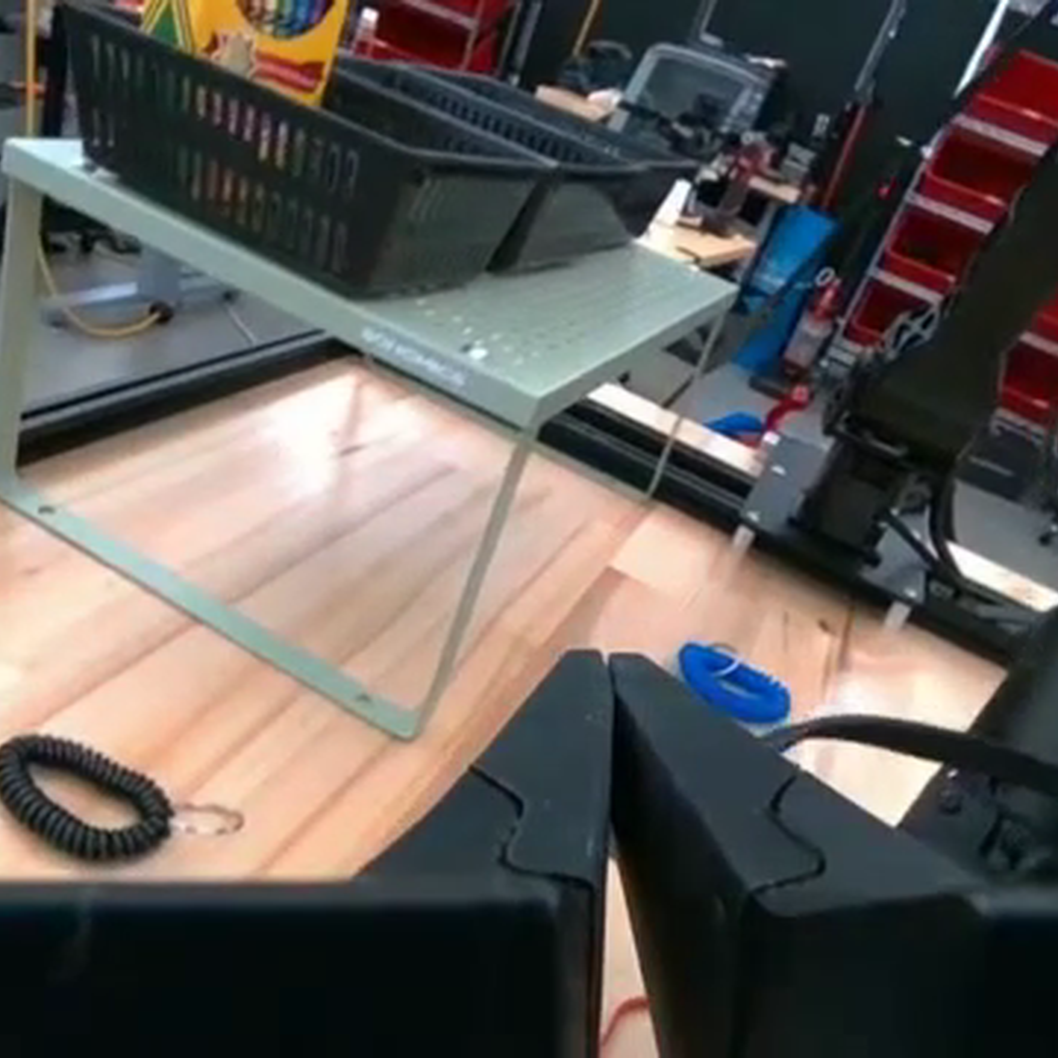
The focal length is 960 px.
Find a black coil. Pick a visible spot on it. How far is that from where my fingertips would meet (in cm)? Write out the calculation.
Where the fingertips would meet: at (610, 703), depth: about 11.0 cm
Black coil: at (33, 750), depth: about 30.3 cm
Ahead = object depth - fingertip depth = 30.3 - 11.0 = 19.3 cm
Right of the fingertips: about -16.6 cm
Down from the fingertips: about 4.9 cm
Total distance = sqrt(ahead^2 + right^2 + down^2) = sqrt(19.3^2 + (-16.6)^2 + 4.9^2) = 25.9 cm
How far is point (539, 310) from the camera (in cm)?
38.8
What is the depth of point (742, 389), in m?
3.465
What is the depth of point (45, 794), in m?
0.295
